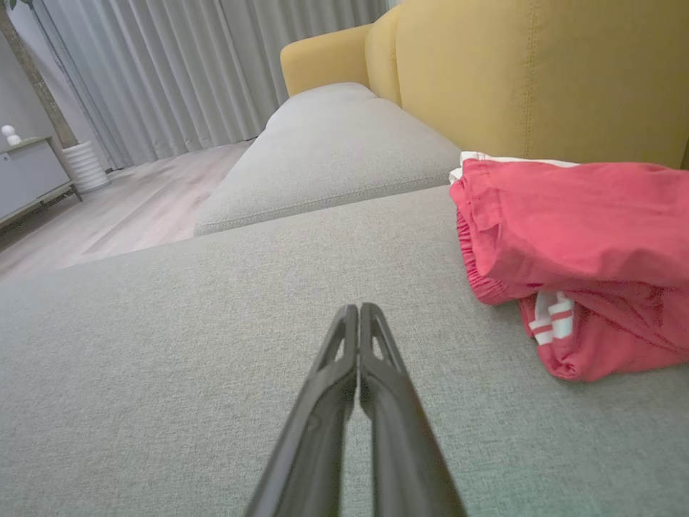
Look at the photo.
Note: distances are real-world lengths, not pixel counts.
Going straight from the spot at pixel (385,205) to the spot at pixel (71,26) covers 4.201 m.
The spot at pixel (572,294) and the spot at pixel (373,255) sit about 0.165 m from each other.
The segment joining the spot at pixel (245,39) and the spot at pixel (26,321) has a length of 3.657 m.
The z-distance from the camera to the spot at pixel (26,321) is 0.346 m.
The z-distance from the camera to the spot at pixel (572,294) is 0.181 m.
